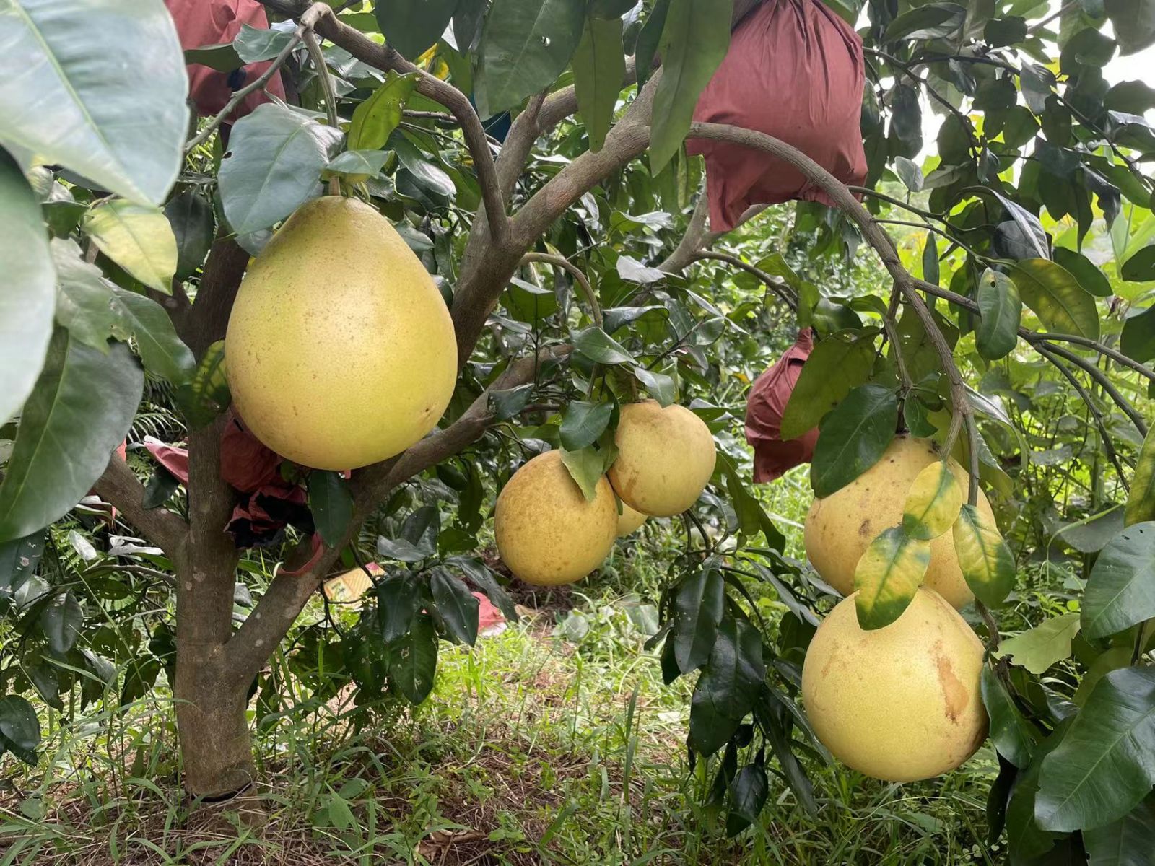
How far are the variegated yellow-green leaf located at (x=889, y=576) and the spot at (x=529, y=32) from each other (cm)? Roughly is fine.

44 centimetres.

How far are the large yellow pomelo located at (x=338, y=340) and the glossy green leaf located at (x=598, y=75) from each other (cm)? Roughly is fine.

29 centimetres.

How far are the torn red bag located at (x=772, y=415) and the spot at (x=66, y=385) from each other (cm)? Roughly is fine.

108 centimetres.

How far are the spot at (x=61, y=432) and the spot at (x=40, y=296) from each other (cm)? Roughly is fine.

16 centimetres.

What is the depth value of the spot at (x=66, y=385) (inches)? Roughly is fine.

31 inches.

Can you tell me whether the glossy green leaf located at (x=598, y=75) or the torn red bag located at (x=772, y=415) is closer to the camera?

The glossy green leaf.

